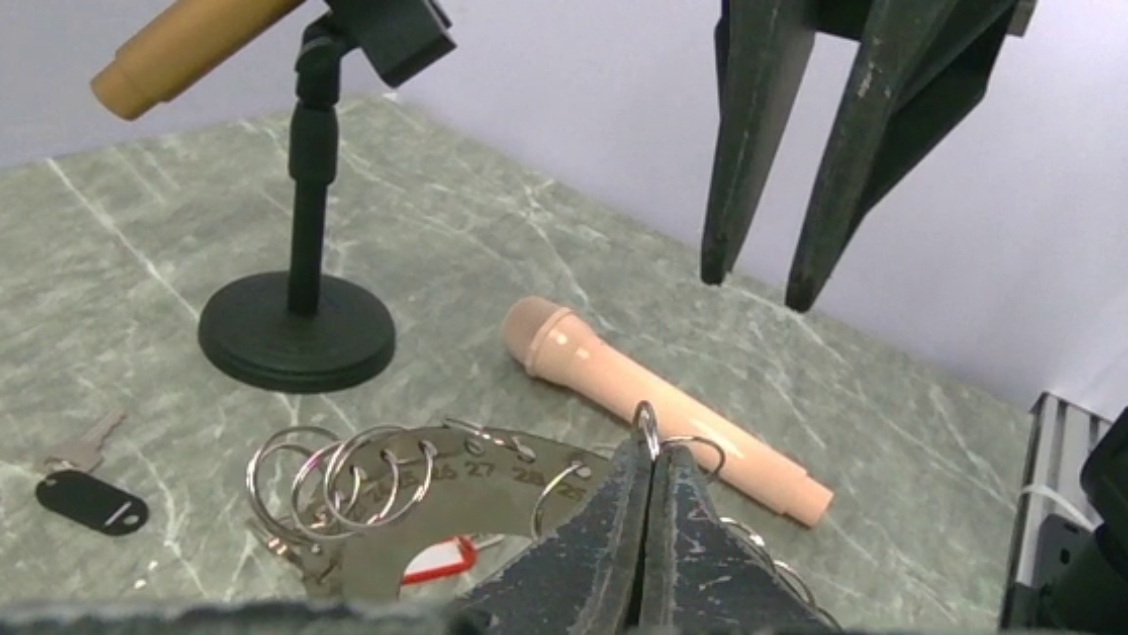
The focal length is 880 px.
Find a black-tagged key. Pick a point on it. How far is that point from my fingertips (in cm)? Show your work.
Where the fingertips would meet: at (659, 459), depth ≈ 14.9 cm
Black-tagged key: at (75, 494), depth ≈ 39.3 cm
Ahead = object depth − fingertip depth = 39.3 − 14.9 = 24.4 cm
Right of the fingertips ≈ -27.6 cm
Down from the fingertips ≈ 4.5 cm
Total distance = √(ahead² + right² + down²) = √(24.4² + (-27.6)² + 4.5²) = 37.1 cm
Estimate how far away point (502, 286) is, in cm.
65.1
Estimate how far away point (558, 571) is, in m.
0.090
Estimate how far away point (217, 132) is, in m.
0.711
